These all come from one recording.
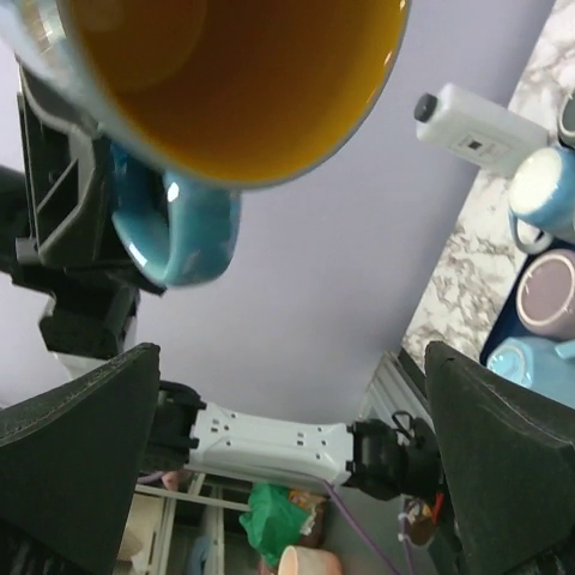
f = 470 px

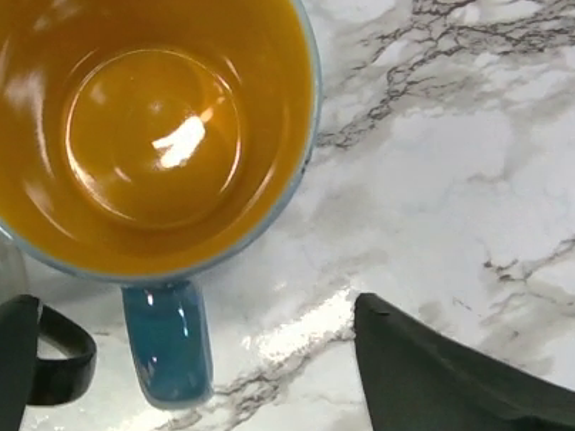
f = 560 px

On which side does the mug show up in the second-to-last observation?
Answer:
right
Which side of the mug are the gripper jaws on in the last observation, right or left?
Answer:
right
